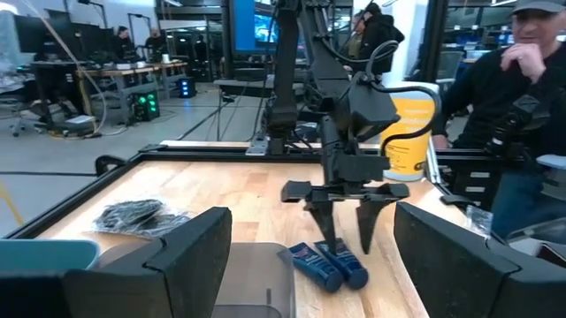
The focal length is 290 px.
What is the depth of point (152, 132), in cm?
392.5
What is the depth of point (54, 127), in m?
3.79
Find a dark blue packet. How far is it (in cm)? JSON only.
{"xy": [345, 261], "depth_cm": 36.8}
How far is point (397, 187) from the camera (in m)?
0.41
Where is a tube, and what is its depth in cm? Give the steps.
Location: (311, 264)
Endpoints: (307, 276), (322, 258)
Size in pixels = sqrt((322 - 307)**2 + (276 - 258)**2) = 23 px
Physical size ~ 2.9 cm
Depth = focal length * physical size / size in pixels = 290 * 2.9 / 23 = 36.6 cm
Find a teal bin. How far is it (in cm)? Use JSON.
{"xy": [34, 255], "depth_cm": 31.3}
